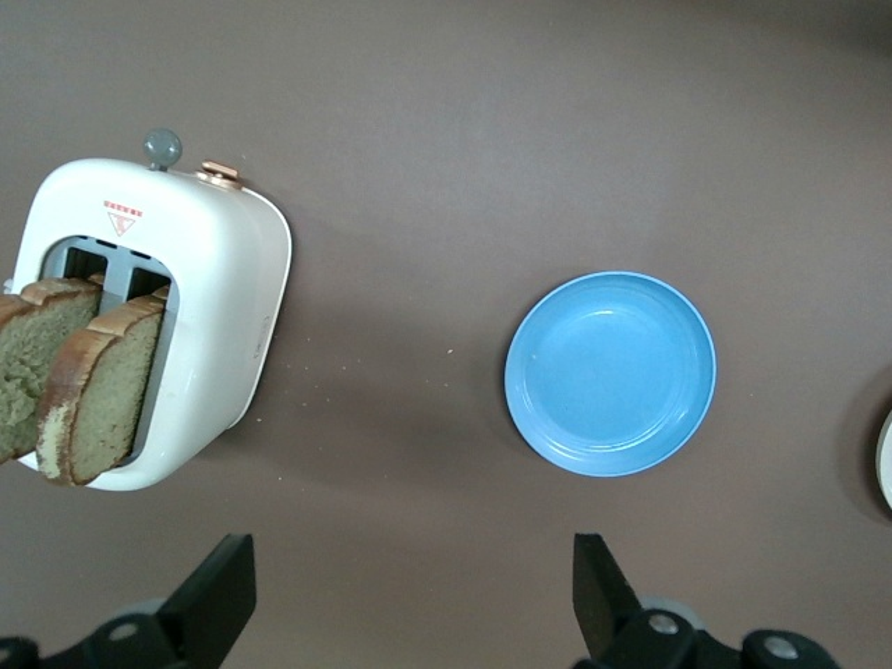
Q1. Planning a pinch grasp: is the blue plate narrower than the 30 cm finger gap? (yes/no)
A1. yes

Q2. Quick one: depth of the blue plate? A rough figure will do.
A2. 53 cm

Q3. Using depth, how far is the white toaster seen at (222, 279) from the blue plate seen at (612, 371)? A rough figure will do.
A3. 36 cm

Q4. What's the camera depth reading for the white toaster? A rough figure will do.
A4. 36 cm

